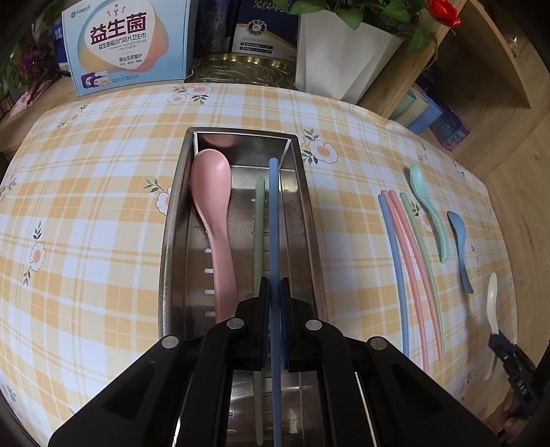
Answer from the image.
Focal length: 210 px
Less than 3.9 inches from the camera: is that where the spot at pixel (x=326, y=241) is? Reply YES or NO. NO
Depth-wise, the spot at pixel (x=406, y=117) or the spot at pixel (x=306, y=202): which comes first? the spot at pixel (x=306, y=202)
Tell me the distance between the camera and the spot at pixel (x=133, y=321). 4.7 inches
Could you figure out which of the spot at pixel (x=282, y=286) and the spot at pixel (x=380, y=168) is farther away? the spot at pixel (x=380, y=168)
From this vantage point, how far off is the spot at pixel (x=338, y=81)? 10.5 inches
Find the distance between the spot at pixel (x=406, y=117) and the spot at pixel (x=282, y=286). 18.7 inches
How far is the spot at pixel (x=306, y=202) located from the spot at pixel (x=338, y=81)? 10.2 inches
